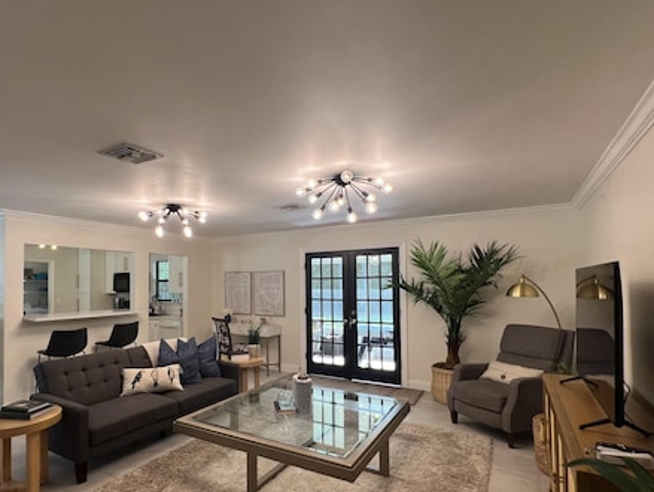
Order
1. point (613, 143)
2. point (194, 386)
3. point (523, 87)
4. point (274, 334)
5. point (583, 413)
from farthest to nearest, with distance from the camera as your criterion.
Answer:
point (274, 334) → point (194, 386) → point (613, 143) → point (583, 413) → point (523, 87)

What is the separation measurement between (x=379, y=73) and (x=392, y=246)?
4.14 metres

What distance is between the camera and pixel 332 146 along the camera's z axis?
2611 mm

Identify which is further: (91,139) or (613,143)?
(613,143)

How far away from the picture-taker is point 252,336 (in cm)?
606

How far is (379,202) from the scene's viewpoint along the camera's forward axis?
172 inches

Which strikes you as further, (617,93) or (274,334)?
(274,334)

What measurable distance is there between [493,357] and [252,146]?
4.23 meters

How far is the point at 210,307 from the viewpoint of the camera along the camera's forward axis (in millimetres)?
7076

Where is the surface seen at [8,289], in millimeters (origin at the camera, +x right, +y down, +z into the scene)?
(-3647, 498, 3950)

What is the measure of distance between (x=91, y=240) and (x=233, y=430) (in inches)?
149

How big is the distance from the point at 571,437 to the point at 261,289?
5.20m

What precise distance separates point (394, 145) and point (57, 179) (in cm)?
267

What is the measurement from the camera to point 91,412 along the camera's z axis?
9.39 feet

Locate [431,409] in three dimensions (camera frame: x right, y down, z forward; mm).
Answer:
(1165, 1910, 4649)

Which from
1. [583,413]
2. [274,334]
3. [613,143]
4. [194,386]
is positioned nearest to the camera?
[583,413]

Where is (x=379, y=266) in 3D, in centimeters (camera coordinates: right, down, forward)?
(71, 32, 593)

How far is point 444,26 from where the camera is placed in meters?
1.52

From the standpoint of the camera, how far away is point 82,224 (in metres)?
4.85

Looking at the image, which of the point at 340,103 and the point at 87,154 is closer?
the point at 340,103

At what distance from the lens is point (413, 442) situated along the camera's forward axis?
3.62 meters

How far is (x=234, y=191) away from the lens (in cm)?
361

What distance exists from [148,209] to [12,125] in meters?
2.26
